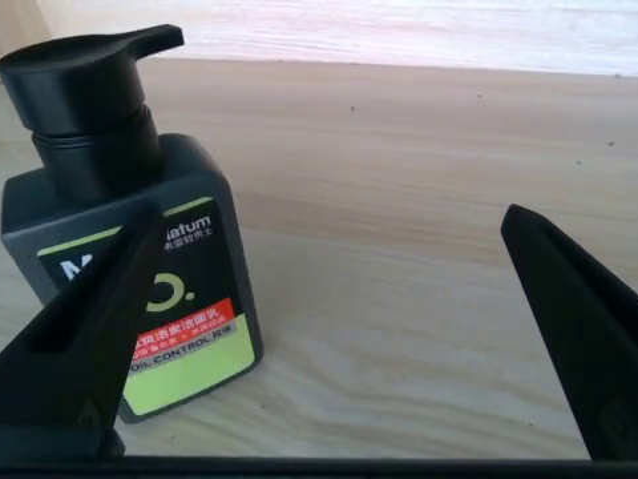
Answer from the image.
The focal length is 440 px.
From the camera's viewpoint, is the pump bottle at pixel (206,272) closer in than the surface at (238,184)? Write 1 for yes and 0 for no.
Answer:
1
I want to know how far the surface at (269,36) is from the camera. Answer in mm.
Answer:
476 millimetres
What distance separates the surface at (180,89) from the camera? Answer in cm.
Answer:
44.3 centimetres
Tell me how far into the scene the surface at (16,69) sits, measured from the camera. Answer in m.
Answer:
0.100 metres
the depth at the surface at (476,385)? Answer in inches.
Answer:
7.3 inches
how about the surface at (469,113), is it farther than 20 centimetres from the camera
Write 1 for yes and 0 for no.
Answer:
1
